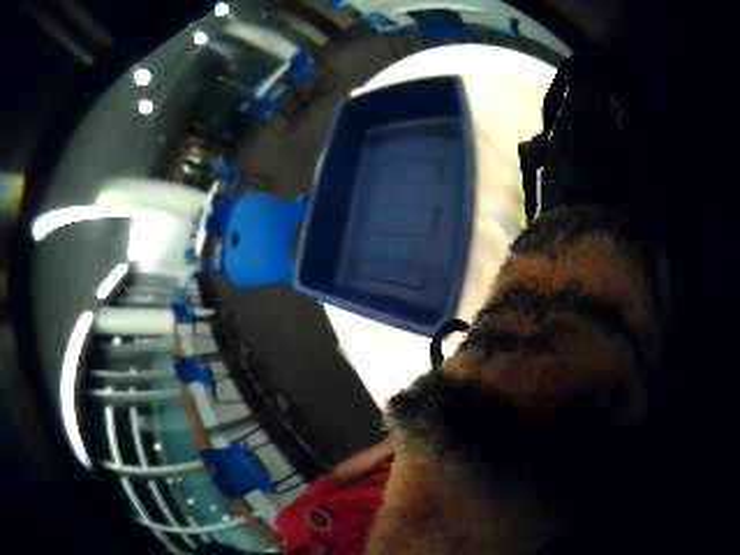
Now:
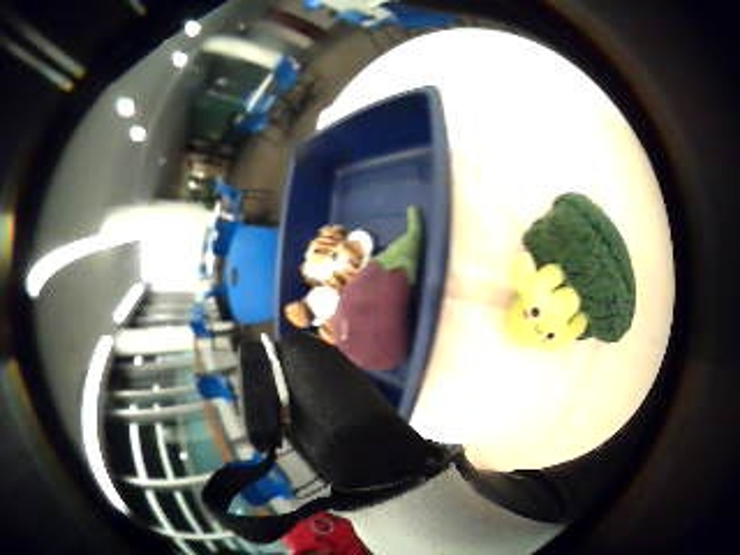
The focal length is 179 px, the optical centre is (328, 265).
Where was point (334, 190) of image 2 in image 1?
[364, 145]
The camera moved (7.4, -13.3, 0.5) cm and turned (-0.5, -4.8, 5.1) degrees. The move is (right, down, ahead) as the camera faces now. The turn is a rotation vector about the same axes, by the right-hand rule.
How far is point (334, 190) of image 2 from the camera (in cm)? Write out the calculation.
In image 1: (364, 145)
Lens distortion: too large to triangulate
Depth ≈ 33.7 cm
